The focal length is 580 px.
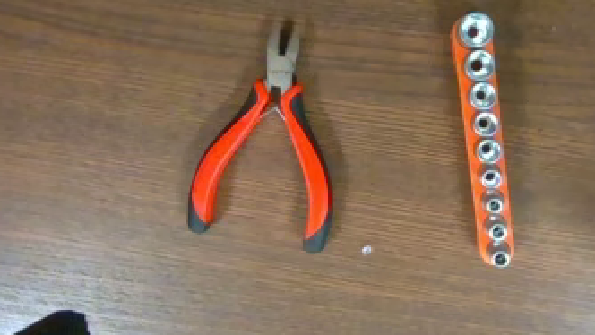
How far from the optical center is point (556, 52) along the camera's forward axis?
0.267 meters

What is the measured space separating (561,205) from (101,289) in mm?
240

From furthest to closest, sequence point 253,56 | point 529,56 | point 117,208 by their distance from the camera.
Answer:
1. point 117,208
2. point 253,56
3. point 529,56

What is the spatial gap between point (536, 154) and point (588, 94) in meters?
0.039

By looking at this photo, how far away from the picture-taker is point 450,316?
11.51 inches

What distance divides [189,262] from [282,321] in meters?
0.057

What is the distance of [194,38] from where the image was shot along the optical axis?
296mm

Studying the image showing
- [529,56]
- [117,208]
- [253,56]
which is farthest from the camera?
[117,208]

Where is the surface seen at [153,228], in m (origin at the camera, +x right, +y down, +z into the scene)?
(-0.072, 0.031, 0.312)

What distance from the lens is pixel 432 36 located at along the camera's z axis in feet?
0.907

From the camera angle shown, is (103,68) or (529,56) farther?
(103,68)

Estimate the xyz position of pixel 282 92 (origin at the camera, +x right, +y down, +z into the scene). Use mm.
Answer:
(-6, -36, 281)

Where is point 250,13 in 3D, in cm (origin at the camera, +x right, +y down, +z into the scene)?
(-2.3, -7.7, 29.0)

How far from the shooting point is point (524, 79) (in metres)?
0.271

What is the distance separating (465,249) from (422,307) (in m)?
0.037

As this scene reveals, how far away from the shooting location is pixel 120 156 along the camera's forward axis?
310 millimetres

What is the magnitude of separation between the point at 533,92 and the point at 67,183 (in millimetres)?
240

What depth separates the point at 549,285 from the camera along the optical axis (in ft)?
0.926

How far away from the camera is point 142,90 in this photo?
11.95 inches

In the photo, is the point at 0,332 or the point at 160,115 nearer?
the point at 160,115

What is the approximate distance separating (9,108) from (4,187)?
1.62 inches

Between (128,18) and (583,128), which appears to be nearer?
(583,128)

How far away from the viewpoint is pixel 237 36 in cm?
29.2
